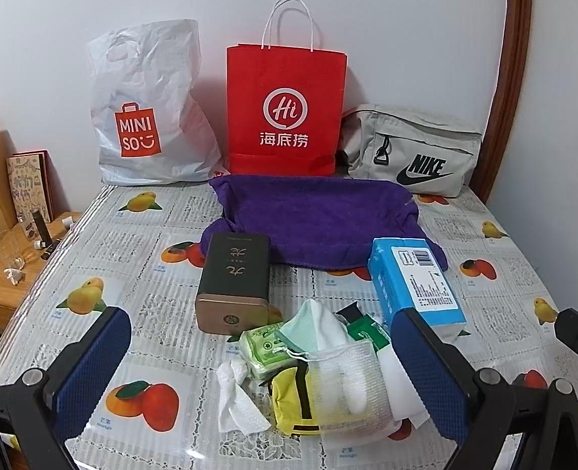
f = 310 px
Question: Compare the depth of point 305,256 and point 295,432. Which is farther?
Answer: point 305,256

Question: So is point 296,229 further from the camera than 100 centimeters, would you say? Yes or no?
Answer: No

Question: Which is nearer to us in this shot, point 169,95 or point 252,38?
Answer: point 169,95

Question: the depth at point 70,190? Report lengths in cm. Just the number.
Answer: 74.8

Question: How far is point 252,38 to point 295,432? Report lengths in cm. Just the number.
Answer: 69.8

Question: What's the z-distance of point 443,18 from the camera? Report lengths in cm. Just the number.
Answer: 55.5

